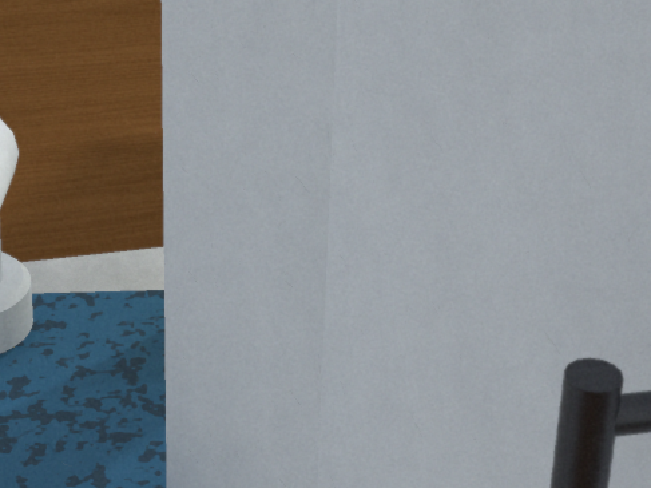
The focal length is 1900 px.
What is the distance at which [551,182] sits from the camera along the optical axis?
45.4 centimetres

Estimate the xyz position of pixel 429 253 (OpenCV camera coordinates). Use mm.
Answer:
(31, 3, 568)

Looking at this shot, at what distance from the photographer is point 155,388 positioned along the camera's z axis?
41.39 inches

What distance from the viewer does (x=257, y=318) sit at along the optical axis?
80.1 cm

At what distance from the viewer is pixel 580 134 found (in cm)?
43.1

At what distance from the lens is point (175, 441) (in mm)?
930

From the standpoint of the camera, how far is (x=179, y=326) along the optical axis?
0.888 metres

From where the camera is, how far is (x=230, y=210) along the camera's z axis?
2.627ft

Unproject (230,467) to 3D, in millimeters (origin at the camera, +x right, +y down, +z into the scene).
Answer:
(-43, 102, 869)

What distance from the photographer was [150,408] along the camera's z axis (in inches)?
40.76

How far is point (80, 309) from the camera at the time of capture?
1.115 m
